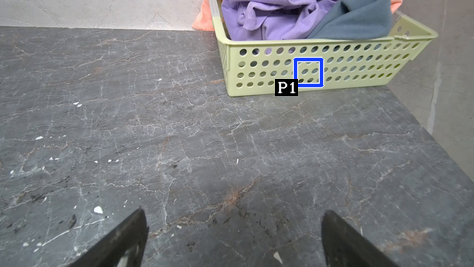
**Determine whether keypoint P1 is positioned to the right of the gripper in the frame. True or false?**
true

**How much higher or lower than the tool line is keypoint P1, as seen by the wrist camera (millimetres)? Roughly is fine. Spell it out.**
up by twenty-six millimetres

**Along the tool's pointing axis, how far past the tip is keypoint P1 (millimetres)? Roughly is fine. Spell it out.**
one hundred eighty-six millimetres

